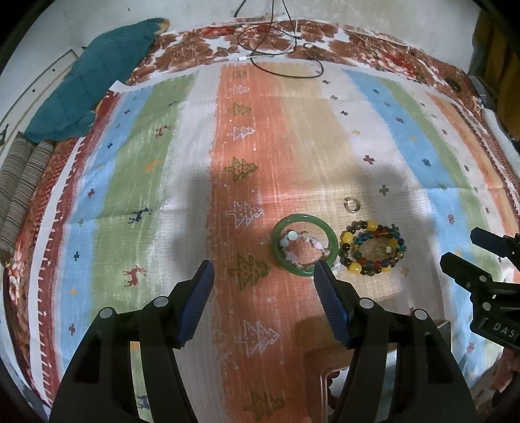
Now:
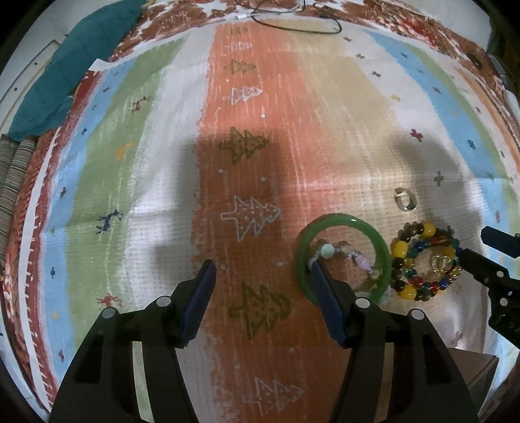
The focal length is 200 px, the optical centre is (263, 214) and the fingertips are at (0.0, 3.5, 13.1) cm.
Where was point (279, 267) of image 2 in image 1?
[261, 244]
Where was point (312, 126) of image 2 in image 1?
[287, 157]
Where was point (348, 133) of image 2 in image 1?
[313, 161]
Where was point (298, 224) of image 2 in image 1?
[274, 219]
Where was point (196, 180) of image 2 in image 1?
[209, 190]
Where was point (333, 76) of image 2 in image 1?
[308, 117]
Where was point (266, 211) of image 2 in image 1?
[254, 210]
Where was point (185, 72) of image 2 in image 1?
[198, 109]
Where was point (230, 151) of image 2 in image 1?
[232, 173]
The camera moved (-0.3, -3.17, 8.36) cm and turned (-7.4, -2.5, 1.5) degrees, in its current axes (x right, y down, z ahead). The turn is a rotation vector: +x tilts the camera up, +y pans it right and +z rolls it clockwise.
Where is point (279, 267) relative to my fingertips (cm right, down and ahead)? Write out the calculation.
In image 1: (261, 244)
Lens distortion: small
Corrected for the turn = (261, 244) rotated by (7.4, 2.5, -1.5) degrees = (270, 218)
Disparity in y = 218 - 267 = -49 px
Pixels from centre = 218 - 214 = 4 px
Depth = (focal length · move down - pixels from centre · move ahead) / disparity = (200 · (-3.17) - 4 · 8.36) / (-49) = (-634 - 33.44) / (-49) = -667.44 / (-49) = 13.6 cm
Right of the camera = (x - centre x) · depth / focal length = (279 - 263) · 13.6 / 200 = 1.1 cm
Down from the camera = (y - centre y) · depth / focal length = (267 - 214) · 13.6 / 200 = 3.6 cm
Offset = (right, down, depth) - fingertips = (1.1, 3.6, 13.6) - (0.0, 3.5, 13.1) = (1.1, 0.1, 0.5) cm
Between the fingers? yes
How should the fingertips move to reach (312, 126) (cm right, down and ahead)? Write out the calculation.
In image 1: (287, 157)
Lens distortion: too large to triangulate
Estimated depth ≈ 16.9 cm
Right of the camera ≈ 4.5 cm
Down from the camera ≈ -8.1 cm
Offset = (right, down, depth) - fingertips = (4.5, -8.1, 16.9) - (0.0, 3.5, 13.1) = (4.5, -11.6, 3.8) cm
Between the fingers? no
